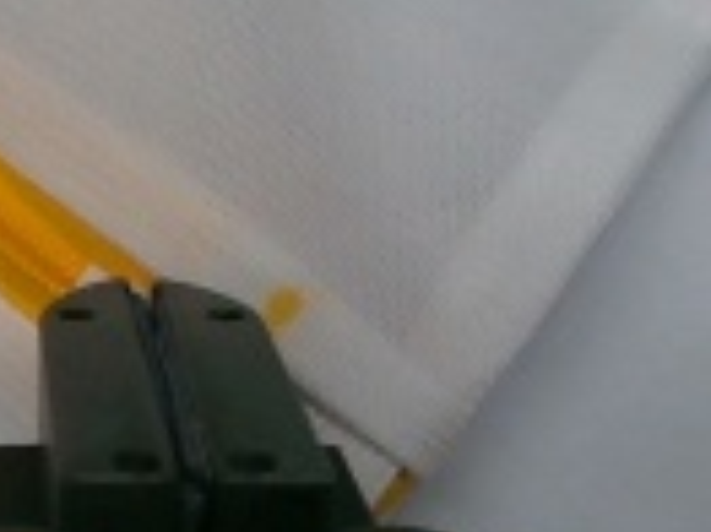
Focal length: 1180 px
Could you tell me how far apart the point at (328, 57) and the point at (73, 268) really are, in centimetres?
4.3 cm
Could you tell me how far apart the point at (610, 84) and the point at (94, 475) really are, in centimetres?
9.0 cm
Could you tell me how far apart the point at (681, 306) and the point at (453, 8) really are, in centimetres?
4.2 cm
